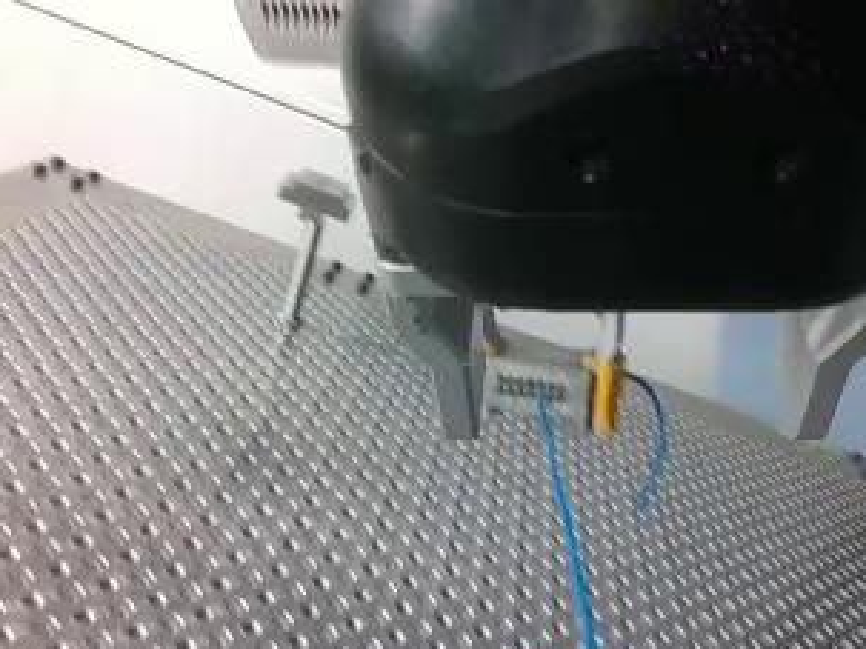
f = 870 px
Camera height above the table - 274 millimetres
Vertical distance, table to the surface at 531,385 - 146 millimetres
